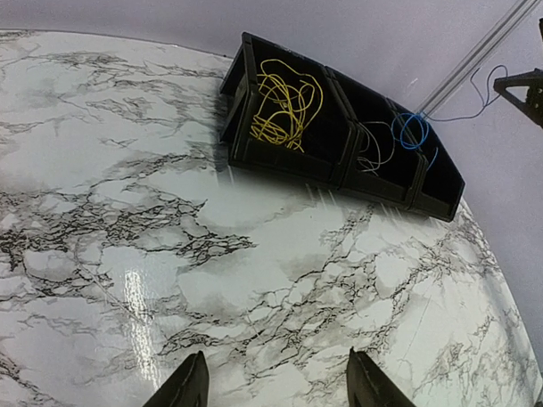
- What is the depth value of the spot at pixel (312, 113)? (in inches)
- 14.2 inches.
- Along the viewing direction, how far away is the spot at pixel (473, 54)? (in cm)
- It's 57.0 centimeters away.
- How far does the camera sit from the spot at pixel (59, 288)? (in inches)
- Maybe 6.2 inches.
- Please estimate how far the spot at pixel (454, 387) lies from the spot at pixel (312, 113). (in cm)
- roughly 37.7 centimeters
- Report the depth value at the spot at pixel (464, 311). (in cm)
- It's about 35.1 centimeters away.
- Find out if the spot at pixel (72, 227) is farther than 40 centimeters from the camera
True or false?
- false
